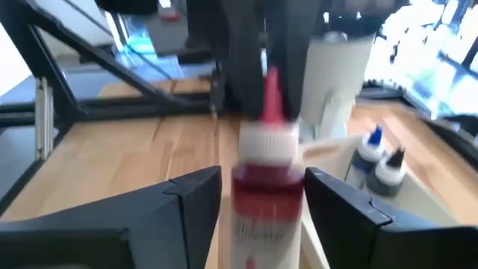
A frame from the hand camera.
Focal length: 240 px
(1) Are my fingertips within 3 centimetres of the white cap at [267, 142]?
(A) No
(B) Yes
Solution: (B) Yes
